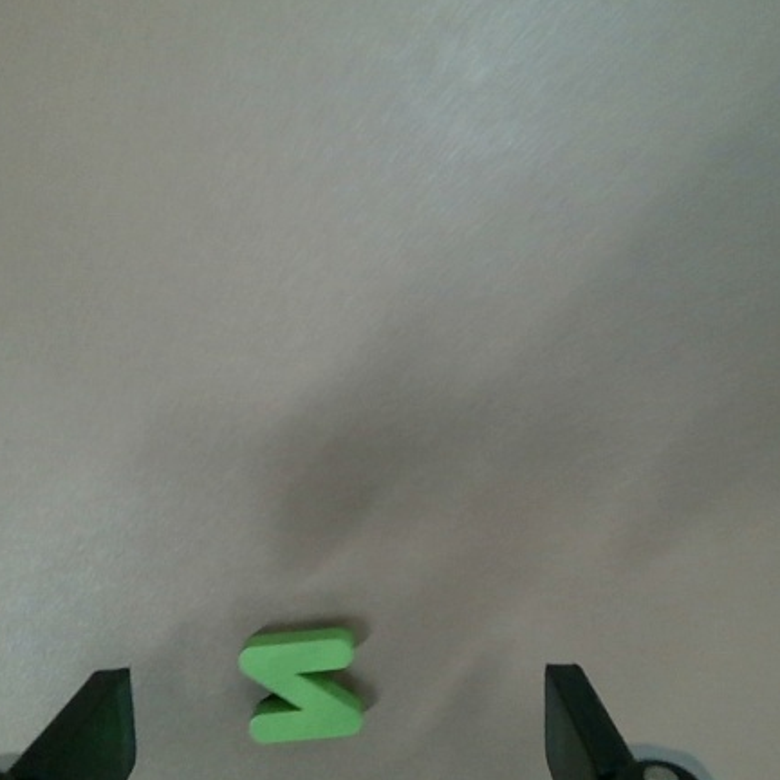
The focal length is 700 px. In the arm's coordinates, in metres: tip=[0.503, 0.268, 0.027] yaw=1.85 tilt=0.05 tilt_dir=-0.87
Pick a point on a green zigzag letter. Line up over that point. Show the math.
Green zigzag letter: pixel (311, 706)
Going straight down, the gripper lands at: (350, 620)
Error right in the picture ≈ -0.011 m
Error up in the picture ≈ -0.023 m
Picture right, in the arm's axes = (cos(yaw), sin(yaw)) = (cos(1.85), sin(1.85)) = (-0.276, 0.961)
Picture up, in the arm's axes = (-sin(yaw), cos(yaw)) = (-0.961, -0.276)
Move = error right × picture right + error up × picture up = -0.011 × (-0.276, 0.961) + (-0.023) × (-0.961, -0.276) = (0.025, -0.004) m
Goal = tip + move = (0.503, 0.268) + (0.025, -0.004) = (0.528, 0.264) m
Length of the move = √(0.025² + (-0.004)²) = 0.025 m
Lined up already (within 0.02 m)? 0.025 ≥ 0.02, so no
